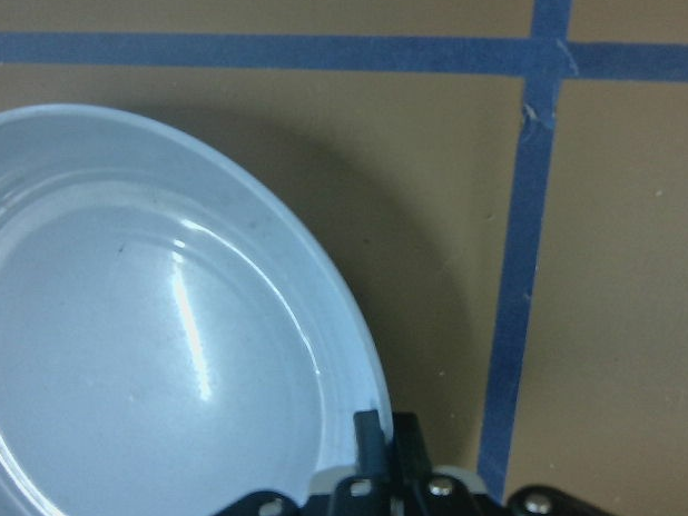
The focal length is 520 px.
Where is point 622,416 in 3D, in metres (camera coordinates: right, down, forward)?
(0.088, 0.050, 0.162)

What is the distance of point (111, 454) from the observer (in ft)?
0.707

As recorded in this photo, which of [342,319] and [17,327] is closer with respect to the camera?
[342,319]

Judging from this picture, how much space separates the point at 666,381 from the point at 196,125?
16.8 centimetres

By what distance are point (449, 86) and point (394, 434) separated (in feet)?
0.333

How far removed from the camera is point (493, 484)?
17.5 cm

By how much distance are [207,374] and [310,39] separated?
0.414 feet

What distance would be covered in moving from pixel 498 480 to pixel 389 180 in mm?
107

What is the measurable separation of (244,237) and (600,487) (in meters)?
0.145

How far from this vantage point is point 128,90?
6.75 inches

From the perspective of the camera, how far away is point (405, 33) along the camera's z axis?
0.498ft

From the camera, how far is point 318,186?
0.166 m

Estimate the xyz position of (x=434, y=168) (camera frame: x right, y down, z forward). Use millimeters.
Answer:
(28, -27, 158)

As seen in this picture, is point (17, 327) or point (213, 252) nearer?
point (213, 252)

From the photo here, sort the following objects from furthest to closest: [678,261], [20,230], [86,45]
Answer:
1. [20,230]
2. [86,45]
3. [678,261]

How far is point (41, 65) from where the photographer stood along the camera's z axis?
176mm

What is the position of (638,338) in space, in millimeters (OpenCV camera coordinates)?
(90, 25, 157)

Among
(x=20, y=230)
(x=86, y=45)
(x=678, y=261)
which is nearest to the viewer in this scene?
(x=678, y=261)

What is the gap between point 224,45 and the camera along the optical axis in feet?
0.533

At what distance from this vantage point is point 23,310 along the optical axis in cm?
20.6

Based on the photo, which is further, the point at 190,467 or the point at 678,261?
the point at 190,467

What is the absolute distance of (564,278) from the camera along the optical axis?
6.18 inches
